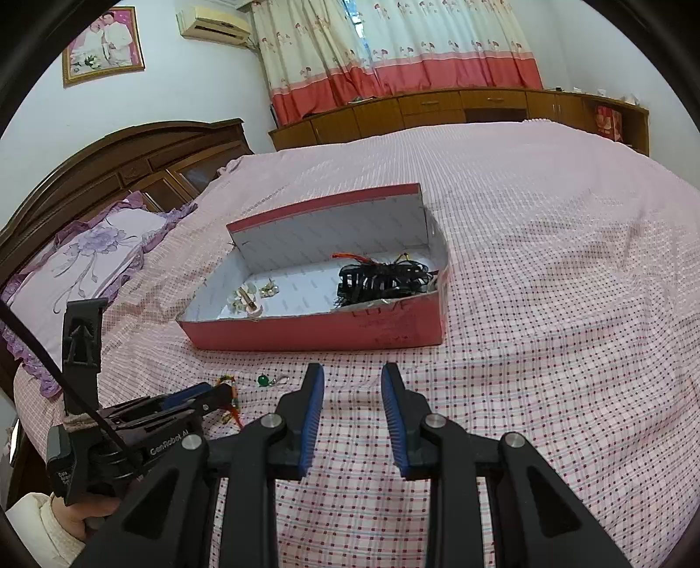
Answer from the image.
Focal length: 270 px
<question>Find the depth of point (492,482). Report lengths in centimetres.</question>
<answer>6.1 centimetres</answer>
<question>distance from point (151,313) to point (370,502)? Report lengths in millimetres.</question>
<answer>461 millimetres</answer>
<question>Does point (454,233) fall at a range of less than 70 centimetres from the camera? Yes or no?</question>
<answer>yes</answer>
